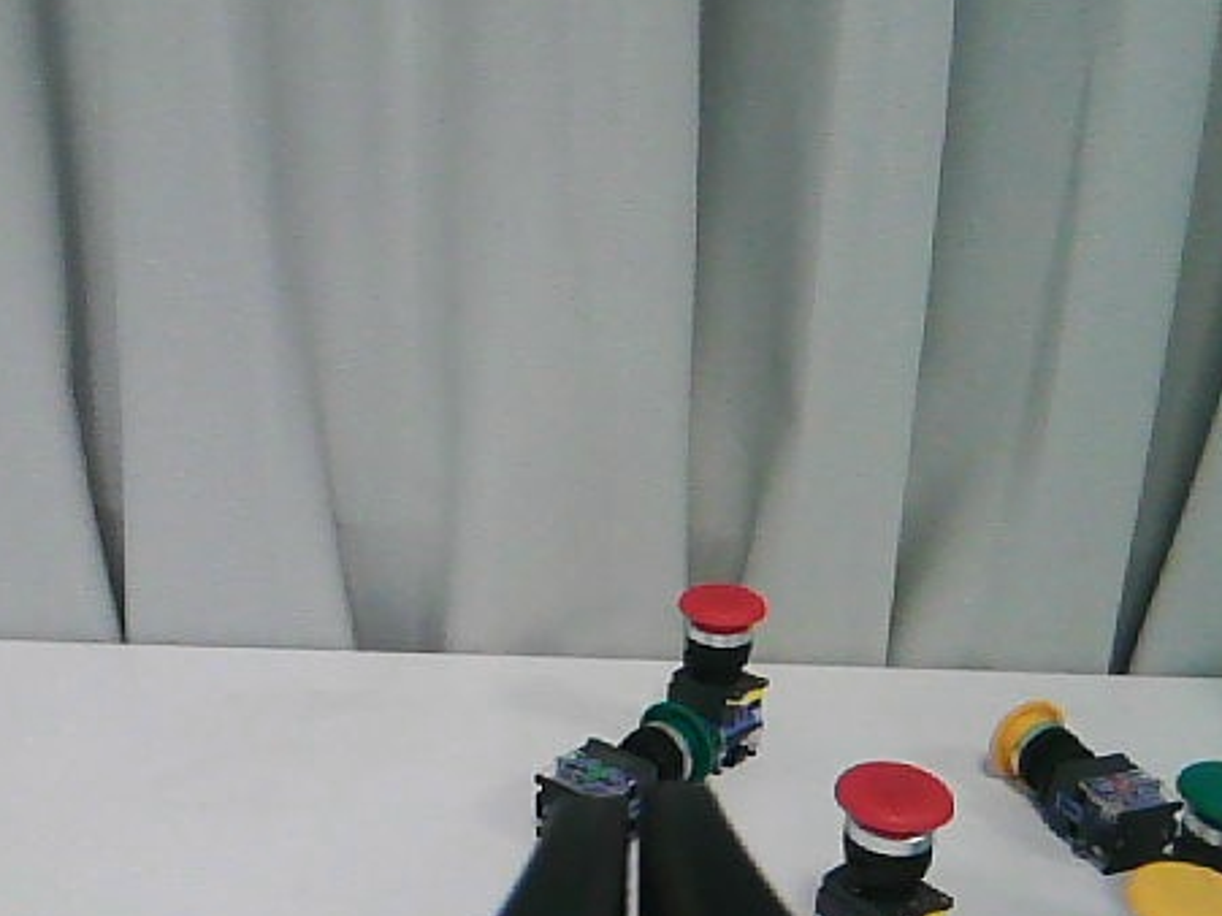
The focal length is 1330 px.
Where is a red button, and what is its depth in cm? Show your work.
Pixel: (892, 798)
Edges: (838, 799), (952, 799)
Apparent size = 952 - 838 = 114 px
True size ≈ 3.7 cm
Depth = focal length × true size / apparent size = 1330 × 3.7 / 114 = 43.2 cm
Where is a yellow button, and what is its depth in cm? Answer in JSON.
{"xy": [1193, 906], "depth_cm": 37.9}
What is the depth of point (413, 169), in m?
0.603
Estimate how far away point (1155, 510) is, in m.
0.680
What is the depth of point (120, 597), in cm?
67.9
